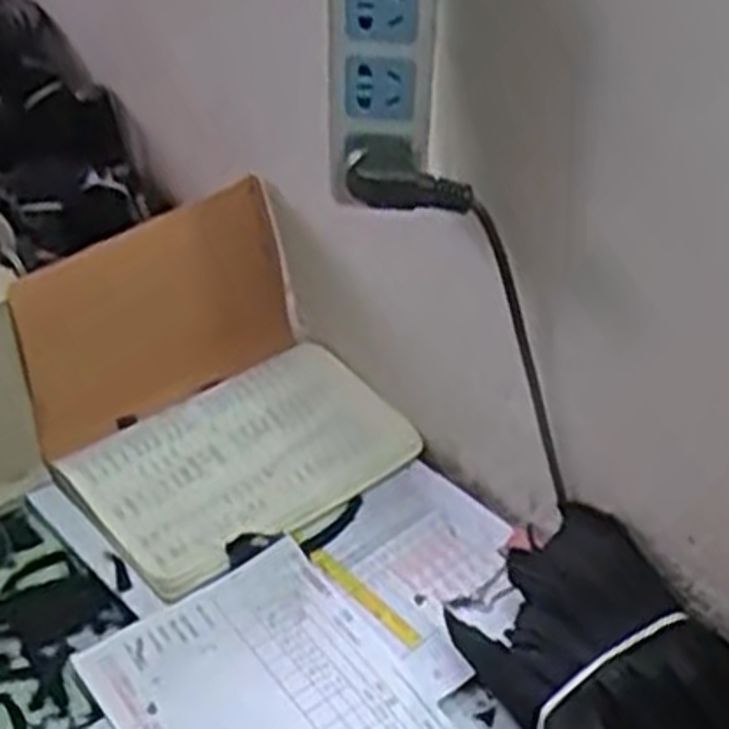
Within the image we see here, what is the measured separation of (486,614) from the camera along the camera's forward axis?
27.28 inches

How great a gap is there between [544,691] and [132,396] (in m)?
0.34

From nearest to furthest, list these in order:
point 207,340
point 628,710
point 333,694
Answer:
point 628,710, point 333,694, point 207,340

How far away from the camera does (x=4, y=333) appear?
70.9 centimetres

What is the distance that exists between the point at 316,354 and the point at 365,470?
0.11m

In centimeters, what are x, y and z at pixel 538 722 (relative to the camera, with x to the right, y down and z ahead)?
(8.7, 17.9, 58.7)

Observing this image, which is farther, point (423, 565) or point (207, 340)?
point (207, 340)

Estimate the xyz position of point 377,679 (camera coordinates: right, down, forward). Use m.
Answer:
(0.007, 0.174, 0.660)

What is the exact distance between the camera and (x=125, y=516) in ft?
2.46

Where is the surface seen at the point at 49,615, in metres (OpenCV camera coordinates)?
(-0.184, 0.148, 0.716)

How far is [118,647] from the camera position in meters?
0.69

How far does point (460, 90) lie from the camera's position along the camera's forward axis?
1.962 ft

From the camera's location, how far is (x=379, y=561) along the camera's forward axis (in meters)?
0.73

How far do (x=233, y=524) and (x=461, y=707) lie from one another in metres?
0.19

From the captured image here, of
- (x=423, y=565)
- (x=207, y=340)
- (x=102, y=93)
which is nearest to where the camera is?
(x=423, y=565)

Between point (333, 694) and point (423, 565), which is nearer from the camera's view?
point (333, 694)

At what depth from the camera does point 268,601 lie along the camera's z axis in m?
0.70

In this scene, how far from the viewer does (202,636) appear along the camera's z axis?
2.244 feet

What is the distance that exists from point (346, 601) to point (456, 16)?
332mm

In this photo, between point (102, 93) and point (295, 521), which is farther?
point (102, 93)

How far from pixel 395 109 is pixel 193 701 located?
0.33 meters

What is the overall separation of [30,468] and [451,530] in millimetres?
266

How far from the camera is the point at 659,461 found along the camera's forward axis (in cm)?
68.2
